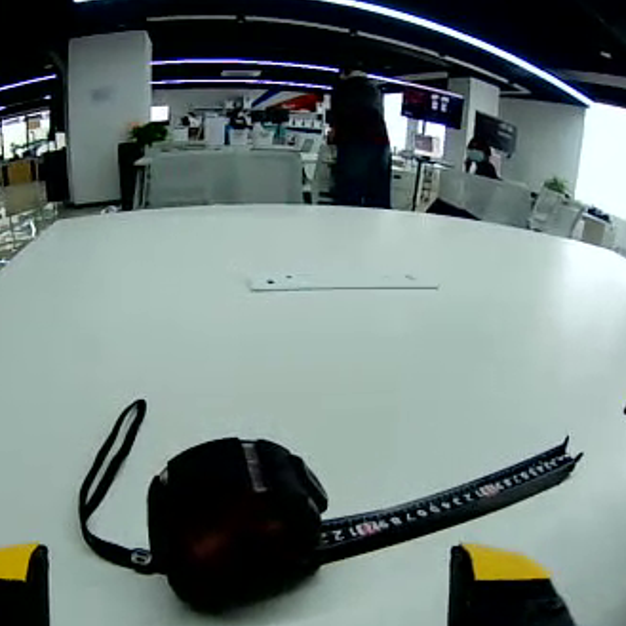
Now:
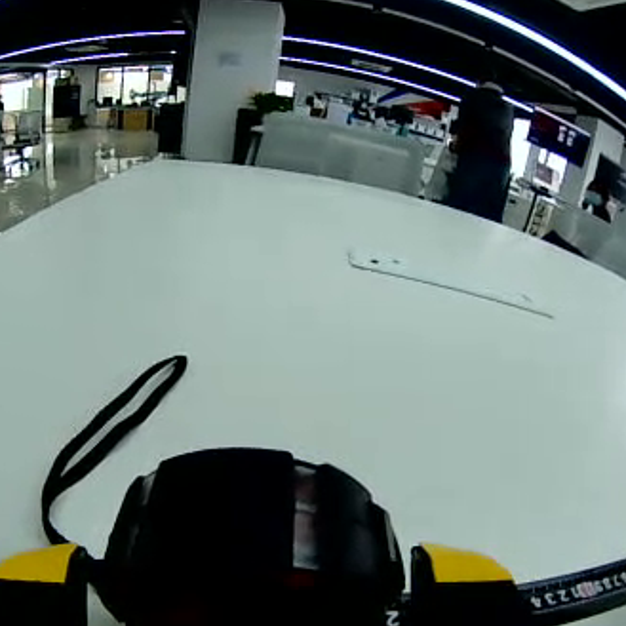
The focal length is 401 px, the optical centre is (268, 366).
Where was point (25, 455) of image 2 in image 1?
[52, 499]
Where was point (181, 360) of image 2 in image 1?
[141, 403]
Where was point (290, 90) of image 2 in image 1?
[165, 114]
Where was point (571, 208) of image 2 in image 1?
[456, 170]
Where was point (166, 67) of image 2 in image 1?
[42, 114]
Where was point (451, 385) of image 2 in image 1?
[349, 369]
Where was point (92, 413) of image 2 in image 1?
[90, 458]
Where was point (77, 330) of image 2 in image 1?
[52, 397]
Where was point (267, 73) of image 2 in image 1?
[141, 102]
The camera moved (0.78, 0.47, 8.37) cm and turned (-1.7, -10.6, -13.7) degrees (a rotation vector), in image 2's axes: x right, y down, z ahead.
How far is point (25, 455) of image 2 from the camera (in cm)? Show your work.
Match in image 1: (52, 499)
Lens distortion: too large to triangulate
Estimated depth ≈ 17.6 cm
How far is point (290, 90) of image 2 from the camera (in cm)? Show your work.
Match in image 1: (165, 114)
Lens distortion: too large to triangulate
Estimated depth ≈ 512.8 cm
